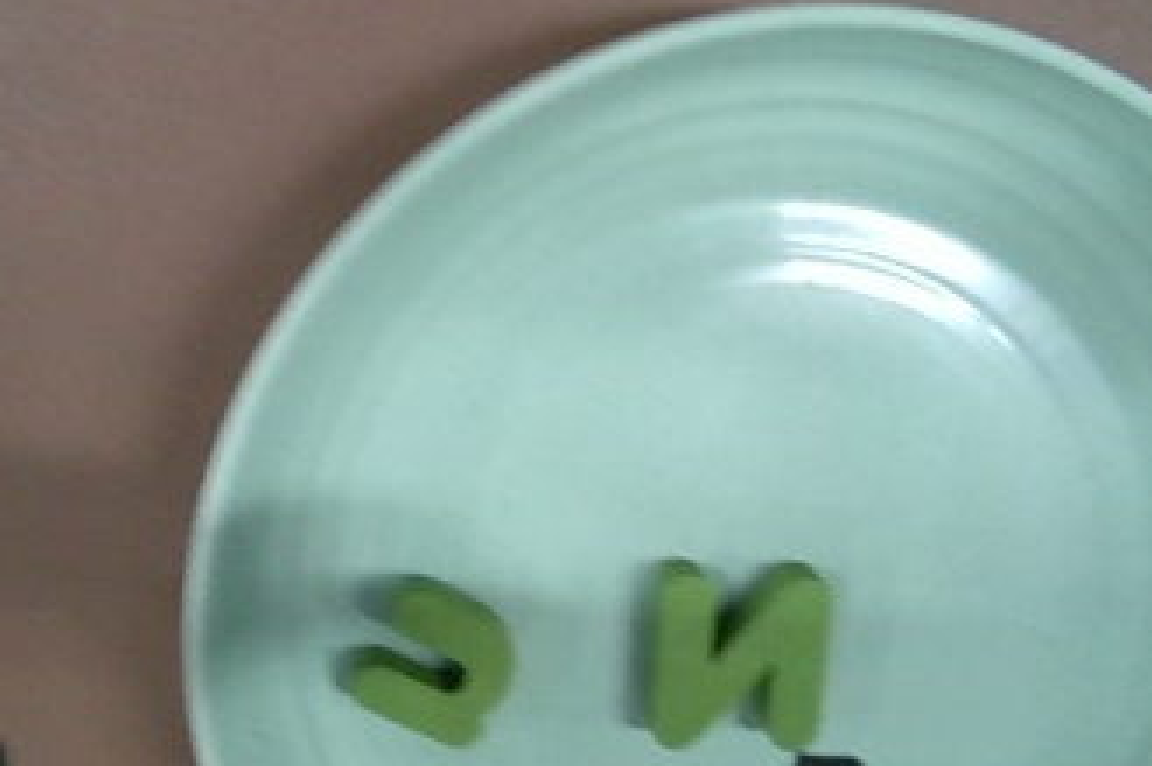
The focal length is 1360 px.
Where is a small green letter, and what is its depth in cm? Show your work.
Pixel: (712, 659)
Edges: (653, 653), (825, 658)
Span in pixels = √((825 - 653)² + (658 - 653)²) = 172 px
Actual span ≈ 2.9 cm
Depth = focal length · actual span / span in pixels = 1360 · 2.9 / 172 = 22.9 cm
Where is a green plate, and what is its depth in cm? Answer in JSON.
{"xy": [877, 295], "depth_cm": 22.8}
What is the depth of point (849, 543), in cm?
23.6
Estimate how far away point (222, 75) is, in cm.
22.1
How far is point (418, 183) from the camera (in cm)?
19.9
